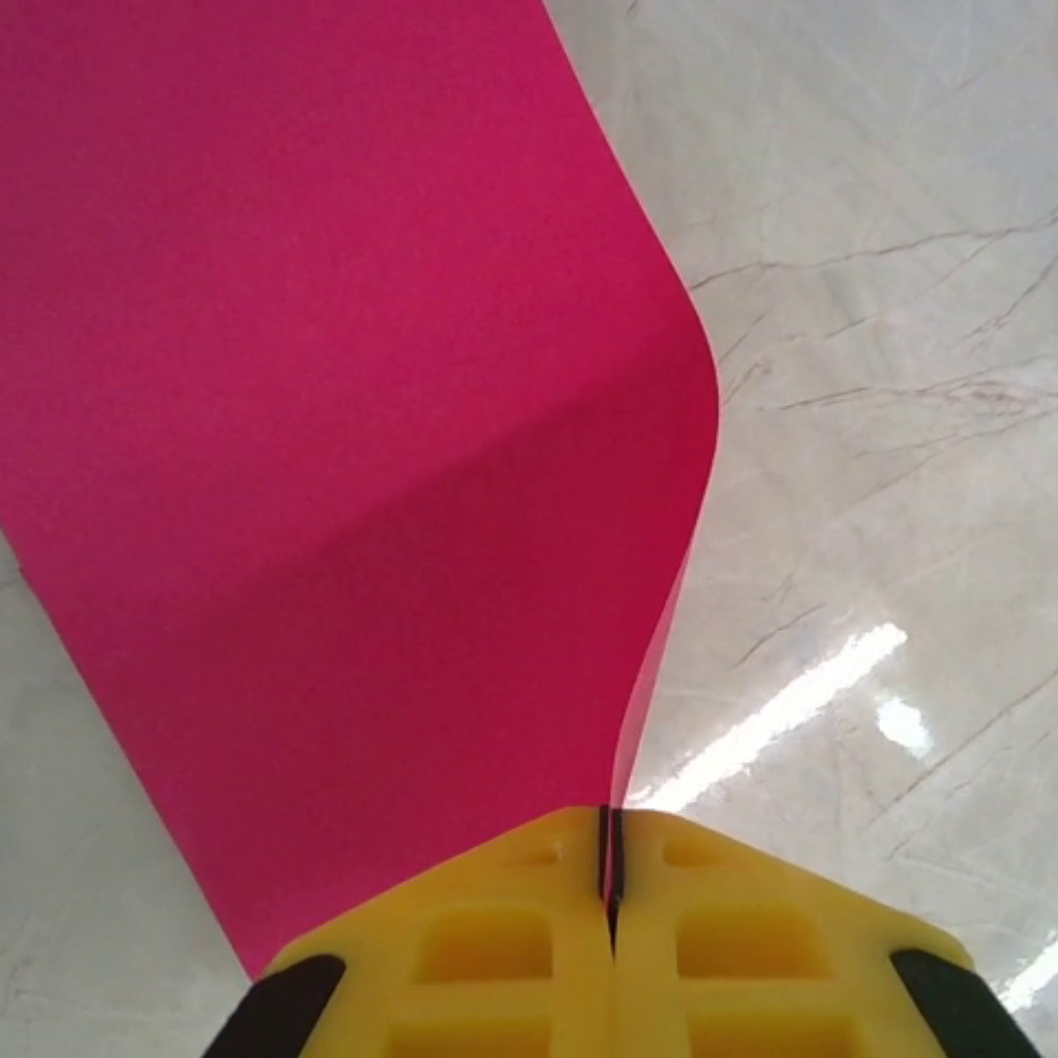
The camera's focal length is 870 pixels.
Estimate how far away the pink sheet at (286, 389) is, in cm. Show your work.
Real size: about 10.2 cm
Edge pixels: (5, 532), (639, 212)
Size in the image = sqrt((639 - 5)^2 + (532 - 212)^2) = 710 px
Distance from the camera = focal length * real size / size in the image = 870 * 10.2 / 710 = 12.5 cm
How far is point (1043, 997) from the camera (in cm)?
16.0
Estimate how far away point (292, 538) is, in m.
0.122
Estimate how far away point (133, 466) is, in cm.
11.6
